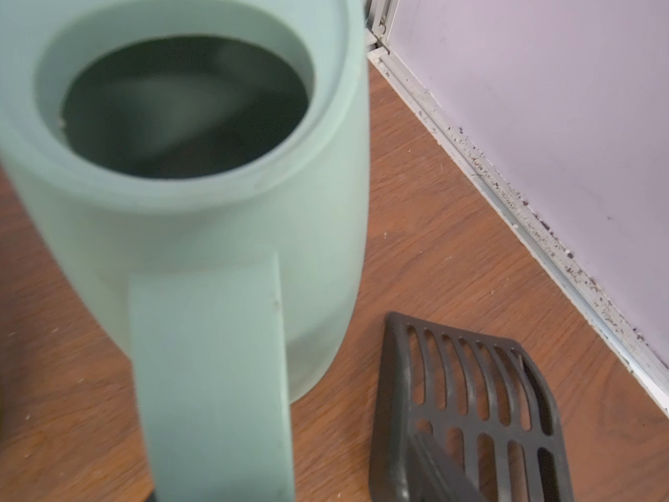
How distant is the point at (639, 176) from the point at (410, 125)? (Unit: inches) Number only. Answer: 6
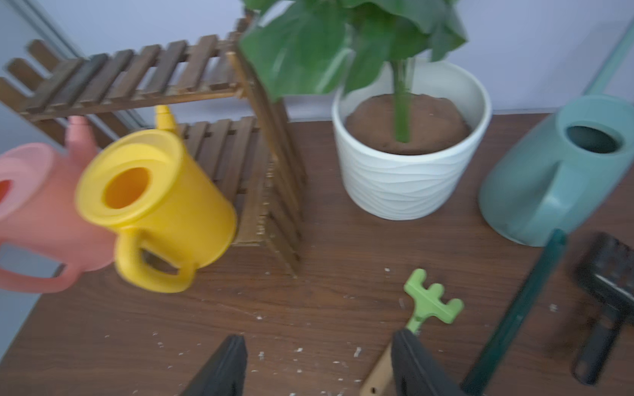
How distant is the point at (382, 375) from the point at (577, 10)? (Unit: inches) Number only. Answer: 23
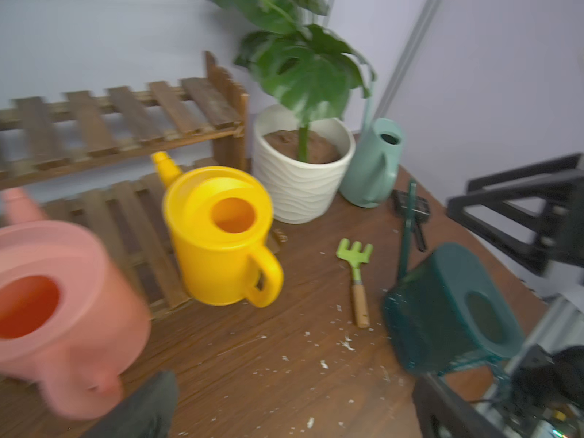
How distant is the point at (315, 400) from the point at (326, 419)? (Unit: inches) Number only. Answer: 1
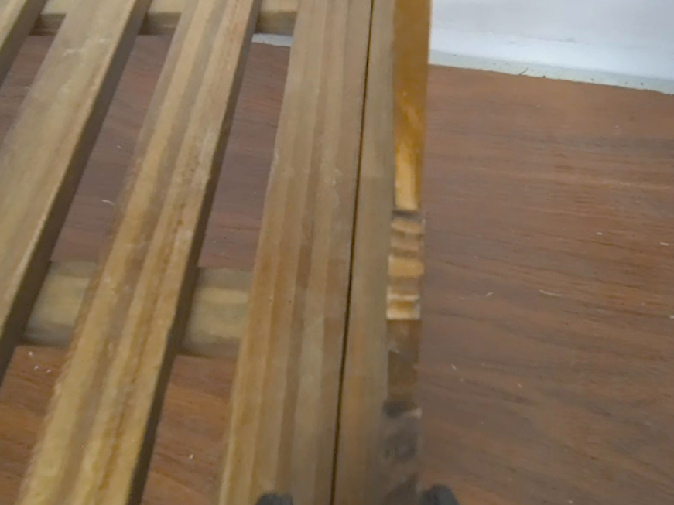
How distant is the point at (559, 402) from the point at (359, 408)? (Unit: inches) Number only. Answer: 7
